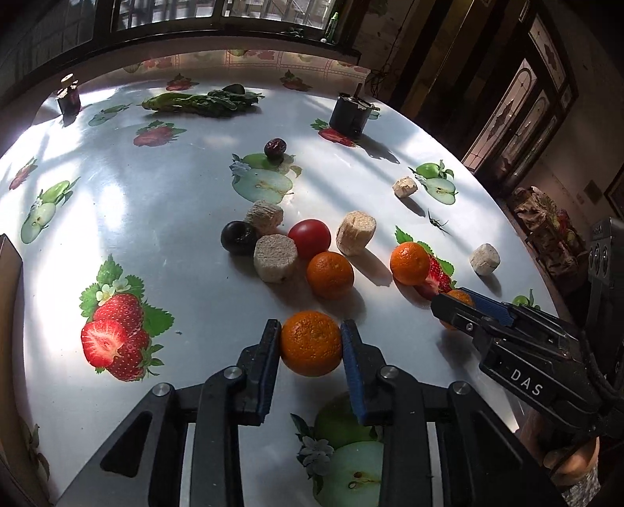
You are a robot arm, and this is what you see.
> What depth does the camera see the beige cylinders @ x=274, y=257 at? A rough figure will do. Write numbers in words.
sixteen centimetres
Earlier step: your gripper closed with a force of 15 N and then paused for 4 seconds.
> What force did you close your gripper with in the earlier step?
15 N
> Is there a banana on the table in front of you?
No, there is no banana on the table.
> Camera distance of the mandarin @ x=310, y=343? A rough figure will do. Write numbers in words.
ten centimetres
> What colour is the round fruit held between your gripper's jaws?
Orange
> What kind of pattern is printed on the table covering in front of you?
Strawberries and green apples
